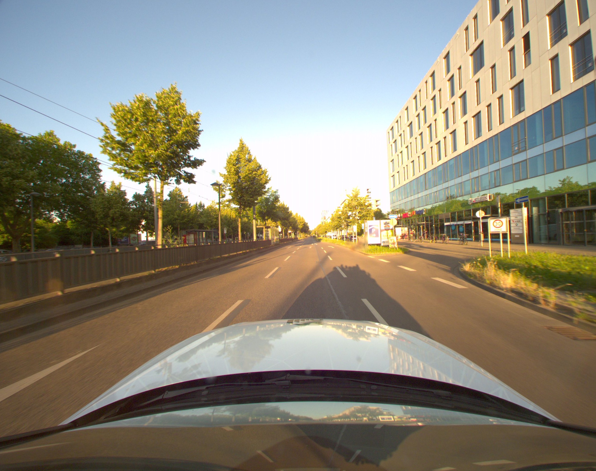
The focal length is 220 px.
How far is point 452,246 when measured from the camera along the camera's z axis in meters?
20.7

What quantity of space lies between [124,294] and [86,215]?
1344 inches

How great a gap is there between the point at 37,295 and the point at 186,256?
525cm

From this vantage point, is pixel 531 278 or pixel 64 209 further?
pixel 64 209

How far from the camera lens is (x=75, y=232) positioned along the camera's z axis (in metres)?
46.1

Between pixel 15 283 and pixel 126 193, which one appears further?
pixel 126 193

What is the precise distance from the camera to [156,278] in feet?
24.9

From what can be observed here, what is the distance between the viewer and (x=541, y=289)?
15.8 ft

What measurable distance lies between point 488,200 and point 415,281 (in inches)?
928

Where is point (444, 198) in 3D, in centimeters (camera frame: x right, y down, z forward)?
(1993, -490, 3117)

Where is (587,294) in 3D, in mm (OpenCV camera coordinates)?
(5366, 1120, 4190)

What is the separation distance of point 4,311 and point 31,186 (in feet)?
92.8

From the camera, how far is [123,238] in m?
57.9

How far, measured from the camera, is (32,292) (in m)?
4.38

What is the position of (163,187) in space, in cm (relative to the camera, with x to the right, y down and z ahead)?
(-576, -191, 928)

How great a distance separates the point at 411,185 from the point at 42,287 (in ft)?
150

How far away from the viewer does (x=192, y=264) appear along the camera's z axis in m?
9.94

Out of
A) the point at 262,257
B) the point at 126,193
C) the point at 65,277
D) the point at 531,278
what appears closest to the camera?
the point at 65,277

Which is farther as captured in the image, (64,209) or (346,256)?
(64,209)

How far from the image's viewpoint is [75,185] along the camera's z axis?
29.5 m

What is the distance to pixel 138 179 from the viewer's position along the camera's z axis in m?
8.61

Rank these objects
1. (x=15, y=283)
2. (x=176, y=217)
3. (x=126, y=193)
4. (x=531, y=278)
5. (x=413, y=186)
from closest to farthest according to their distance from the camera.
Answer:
(x=15, y=283)
(x=531, y=278)
(x=126, y=193)
(x=176, y=217)
(x=413, y=186)

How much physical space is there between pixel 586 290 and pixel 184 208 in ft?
113
